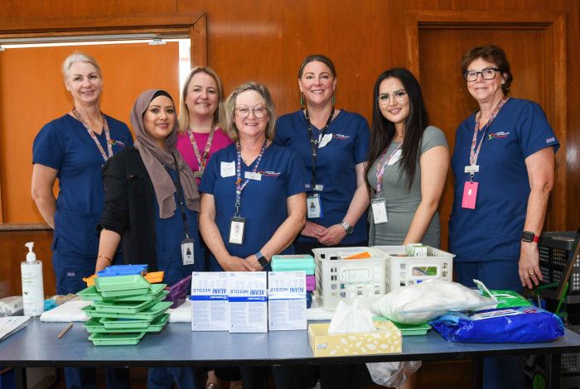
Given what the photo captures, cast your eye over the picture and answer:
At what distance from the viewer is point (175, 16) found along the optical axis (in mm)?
3596

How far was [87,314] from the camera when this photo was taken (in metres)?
1.68

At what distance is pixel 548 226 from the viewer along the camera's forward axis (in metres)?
3.83

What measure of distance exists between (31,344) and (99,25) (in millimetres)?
2629

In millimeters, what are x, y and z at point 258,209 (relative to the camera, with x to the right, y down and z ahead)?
(-155, 74, 2506)

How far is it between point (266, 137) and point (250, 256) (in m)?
0.65

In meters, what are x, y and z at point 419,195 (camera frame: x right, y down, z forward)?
(0.65, 0.01, 2.58)

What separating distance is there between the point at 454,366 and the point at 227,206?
2.13 metres

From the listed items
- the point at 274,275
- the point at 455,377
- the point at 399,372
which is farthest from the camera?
the point at 455,377

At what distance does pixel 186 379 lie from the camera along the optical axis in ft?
6.94

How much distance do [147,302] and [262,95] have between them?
1304 millimetres

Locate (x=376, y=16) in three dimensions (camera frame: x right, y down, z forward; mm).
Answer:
(616, -1271, 3674)

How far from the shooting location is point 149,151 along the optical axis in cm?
249

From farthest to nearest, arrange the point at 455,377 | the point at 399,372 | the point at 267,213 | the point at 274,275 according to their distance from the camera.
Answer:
the point at 455,377, the point at 267,213, the point at 399,372, the point at 274,275

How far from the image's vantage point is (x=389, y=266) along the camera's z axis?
6.15 ft

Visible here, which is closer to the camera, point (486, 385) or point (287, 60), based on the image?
point (486, 385)

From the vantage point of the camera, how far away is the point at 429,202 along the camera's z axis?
8.13 feet

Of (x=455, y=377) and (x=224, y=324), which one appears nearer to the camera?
(x=224, y=324)

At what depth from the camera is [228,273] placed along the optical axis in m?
1.74

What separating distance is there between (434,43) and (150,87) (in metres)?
2.15

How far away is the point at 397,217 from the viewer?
260 cm

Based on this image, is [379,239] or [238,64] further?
[238,64]

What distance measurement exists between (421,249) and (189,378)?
107 cm
